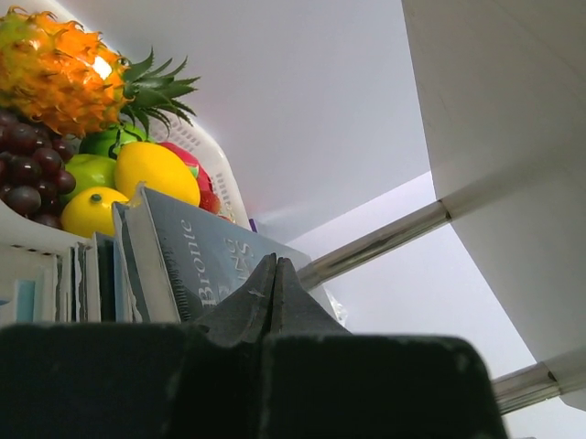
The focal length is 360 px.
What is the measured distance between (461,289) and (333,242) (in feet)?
0.937

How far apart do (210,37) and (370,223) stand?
1.768 ft

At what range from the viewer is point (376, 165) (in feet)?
2.354

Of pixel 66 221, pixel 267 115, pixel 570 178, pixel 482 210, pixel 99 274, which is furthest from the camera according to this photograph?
pixel 267 115

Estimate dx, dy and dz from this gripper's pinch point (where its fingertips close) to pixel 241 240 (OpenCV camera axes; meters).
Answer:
(-0.024, -0.006, 0.063)

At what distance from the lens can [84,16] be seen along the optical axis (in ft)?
1.143

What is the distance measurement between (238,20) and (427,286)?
59.2 centimetres

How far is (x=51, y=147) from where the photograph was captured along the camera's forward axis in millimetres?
289

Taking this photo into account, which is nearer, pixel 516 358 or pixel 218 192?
pixel 218 192

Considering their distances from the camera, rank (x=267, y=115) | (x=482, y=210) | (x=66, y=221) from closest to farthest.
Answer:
(x=482, y=210) → (x=66, y=221) → (x=267, y=115)

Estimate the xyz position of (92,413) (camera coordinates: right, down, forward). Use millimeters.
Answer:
(-16, 16, 29)

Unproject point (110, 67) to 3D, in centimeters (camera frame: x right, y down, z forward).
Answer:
(-16.3, -13.9, 31.9)

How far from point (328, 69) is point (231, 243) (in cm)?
36.6

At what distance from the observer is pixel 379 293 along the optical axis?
2.490 ft

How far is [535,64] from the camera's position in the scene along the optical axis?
9.5 cm

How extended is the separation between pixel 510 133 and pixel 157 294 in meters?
0.143

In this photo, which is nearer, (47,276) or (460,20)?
(460,20)

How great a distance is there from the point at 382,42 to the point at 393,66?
2.04 inches

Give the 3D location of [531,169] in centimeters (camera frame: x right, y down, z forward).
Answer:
(8.6, -1.9, 12.7)

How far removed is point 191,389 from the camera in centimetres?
3.6

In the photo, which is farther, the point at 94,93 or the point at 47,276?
the point at 94,93

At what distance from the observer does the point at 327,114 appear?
0.560 m

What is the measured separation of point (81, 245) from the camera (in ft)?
0.639

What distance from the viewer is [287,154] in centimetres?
61.5

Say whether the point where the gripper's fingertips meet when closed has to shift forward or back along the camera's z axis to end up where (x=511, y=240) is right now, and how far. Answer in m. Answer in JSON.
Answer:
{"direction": "forward", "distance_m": 0.044}

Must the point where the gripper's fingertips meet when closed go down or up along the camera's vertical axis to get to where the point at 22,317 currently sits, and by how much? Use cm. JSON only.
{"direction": "down", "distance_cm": 3.4}

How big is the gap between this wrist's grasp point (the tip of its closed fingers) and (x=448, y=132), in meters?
0.130
